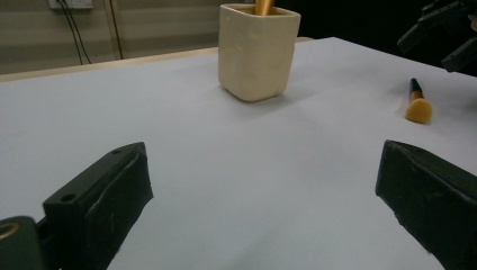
> If I'm looking through this camera, how far away is the cream square cup located at x=257, y=37 (inches)?
10.8 inches.
> What does the cream square cup located at x=257, y=37 measure across (inches)?
3.8 inches.
